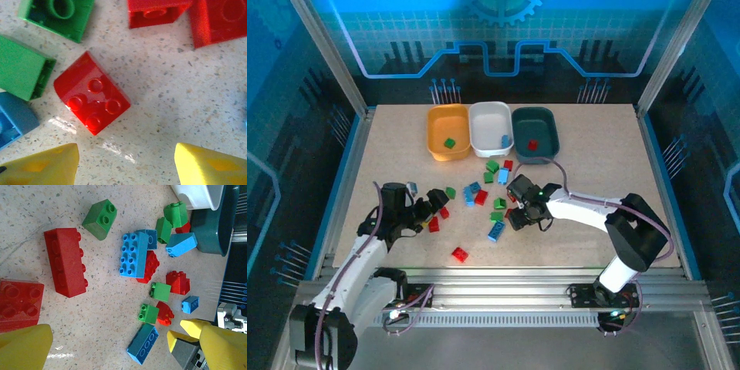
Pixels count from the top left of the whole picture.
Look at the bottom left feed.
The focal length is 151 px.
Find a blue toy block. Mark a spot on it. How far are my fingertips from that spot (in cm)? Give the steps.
Where the fingertips would meet: at (125, 332), depth ~ 9.3 cm
Blue toy block: at (133, 254), depth ~ 21.0 cm
Ahead = object depth - fingertip depth = 21.0 - 9.3 = 11.7 cm
Right of the fingertips ~ 1.2 cm
Down from the fingertips ~ -6.6 cm
Distance = sqrt(ahead**2 + right**2 + down**2) = sqrt(11.7**2 + 1.2**2 + (-6.6)**2) = 13.5 cm
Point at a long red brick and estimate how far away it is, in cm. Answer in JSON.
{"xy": [64, 262], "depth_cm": 13.3}
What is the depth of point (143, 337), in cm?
26.1
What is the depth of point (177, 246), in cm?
30.2
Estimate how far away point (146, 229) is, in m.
0.224
